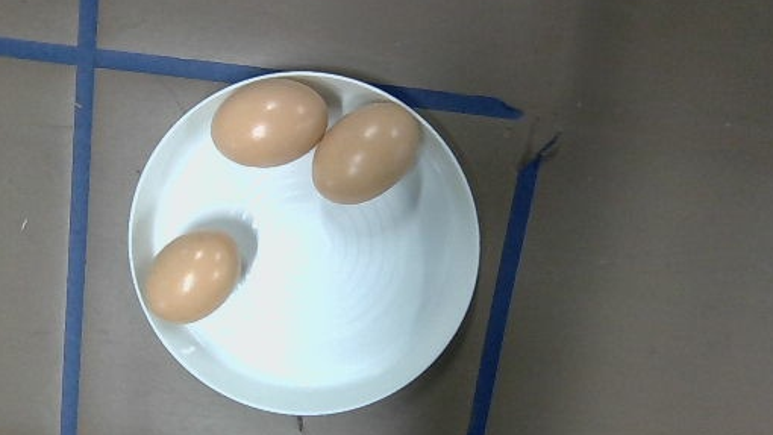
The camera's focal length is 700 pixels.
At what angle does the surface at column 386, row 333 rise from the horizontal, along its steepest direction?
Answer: 6°
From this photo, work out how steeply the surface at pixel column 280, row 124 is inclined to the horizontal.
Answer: 11°
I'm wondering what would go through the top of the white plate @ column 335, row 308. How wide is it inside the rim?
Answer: 7 inches
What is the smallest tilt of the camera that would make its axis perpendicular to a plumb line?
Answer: 79°
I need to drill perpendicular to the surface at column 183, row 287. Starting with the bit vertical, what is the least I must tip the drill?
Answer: 7°
